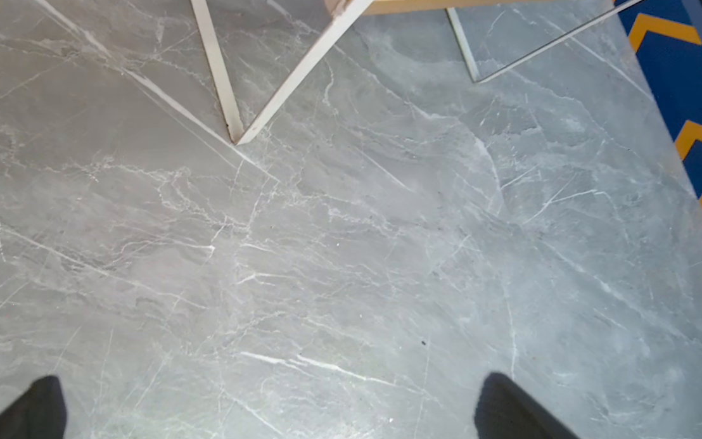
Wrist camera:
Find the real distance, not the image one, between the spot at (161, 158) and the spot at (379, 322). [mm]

About 201 millimeters, straight-line.

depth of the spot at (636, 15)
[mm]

Around 718 millimeters.

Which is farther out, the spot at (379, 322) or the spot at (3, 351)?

The spot at (379, 322) sits farther back.

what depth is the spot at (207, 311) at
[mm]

Maybe 276 millimeters.

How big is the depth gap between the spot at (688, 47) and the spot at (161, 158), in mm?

That's about 414 millimeters.

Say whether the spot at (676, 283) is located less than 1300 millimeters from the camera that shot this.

Yes.

